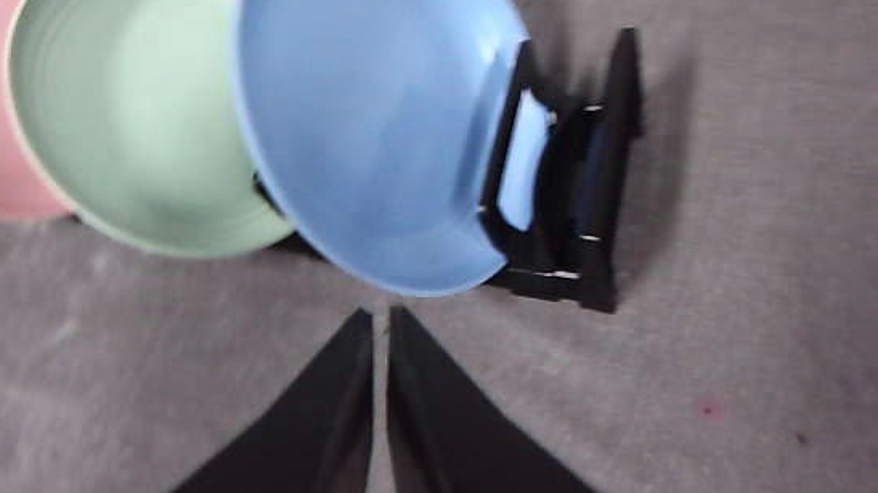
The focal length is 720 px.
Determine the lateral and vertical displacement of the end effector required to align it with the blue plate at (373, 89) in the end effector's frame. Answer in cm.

0.2 centimeters left, then 2.7 centimeters down

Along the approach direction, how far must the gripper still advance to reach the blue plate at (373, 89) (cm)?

24.8 centimeters

